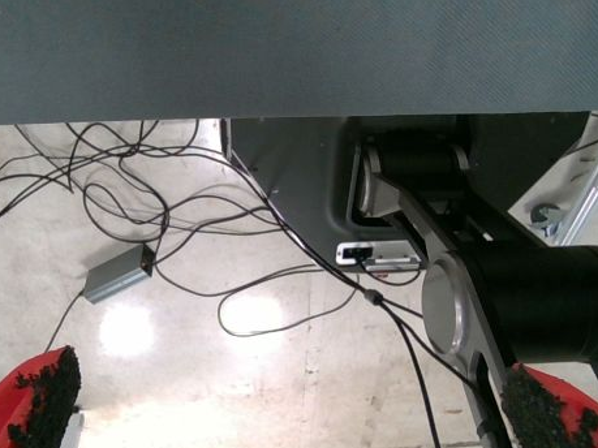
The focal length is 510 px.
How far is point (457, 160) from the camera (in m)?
0.82
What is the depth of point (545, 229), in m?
1.31
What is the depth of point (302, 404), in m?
1.97
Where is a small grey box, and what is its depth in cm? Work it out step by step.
Pixel: (130, 267)
Endpoints: (84, 290), (154, 256)
Size in the image = sqrt((154 - 84)^2 + (290 - 256)^2) = 78 px
True size ≈ 21.6 cm
Depth = focal length * true size / size in the image = 510 * 21.6 / 78 = 141.2 cm
